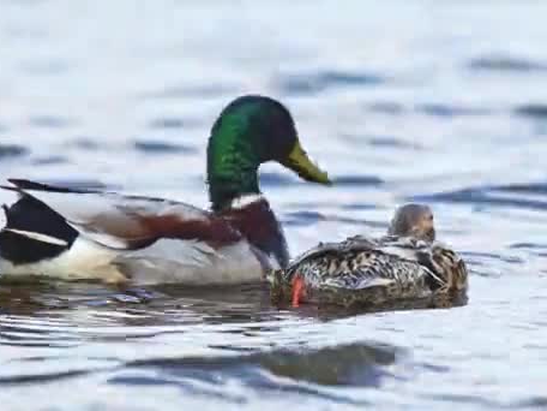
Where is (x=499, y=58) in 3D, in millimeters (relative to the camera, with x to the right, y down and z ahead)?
(2153, -1399, 21696)

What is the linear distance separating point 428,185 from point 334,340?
18.5ft

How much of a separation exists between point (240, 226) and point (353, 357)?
2834 millimetres

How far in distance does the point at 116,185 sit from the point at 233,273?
359 cm

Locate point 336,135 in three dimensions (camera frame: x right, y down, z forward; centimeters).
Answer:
(50, -56, 1820)

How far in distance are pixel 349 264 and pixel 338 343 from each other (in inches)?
51.2

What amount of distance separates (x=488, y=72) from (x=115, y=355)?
37.7 feet

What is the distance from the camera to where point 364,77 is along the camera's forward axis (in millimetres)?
20758

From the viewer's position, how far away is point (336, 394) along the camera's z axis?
375 inches

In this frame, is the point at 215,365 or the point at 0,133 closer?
the point at 215,365

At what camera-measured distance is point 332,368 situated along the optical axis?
9982 millimetres

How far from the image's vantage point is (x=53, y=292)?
39.9 feet

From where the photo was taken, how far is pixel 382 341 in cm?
1051

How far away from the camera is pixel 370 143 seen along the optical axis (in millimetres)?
17883

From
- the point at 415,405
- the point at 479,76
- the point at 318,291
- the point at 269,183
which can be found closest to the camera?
the point at 415,405

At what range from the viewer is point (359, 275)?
11.7 metres

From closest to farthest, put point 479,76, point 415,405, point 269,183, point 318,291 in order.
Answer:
point 415,405, point 318,291, point 269,183, point 479,76

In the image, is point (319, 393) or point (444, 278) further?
point (444, 278)

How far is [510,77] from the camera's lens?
2090 cm

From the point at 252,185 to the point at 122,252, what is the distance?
1078mm

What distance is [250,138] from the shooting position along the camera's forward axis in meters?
13.1

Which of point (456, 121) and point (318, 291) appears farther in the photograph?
point (456, 121)

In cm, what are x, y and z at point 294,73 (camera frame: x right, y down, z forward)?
(19, -120, 2089)
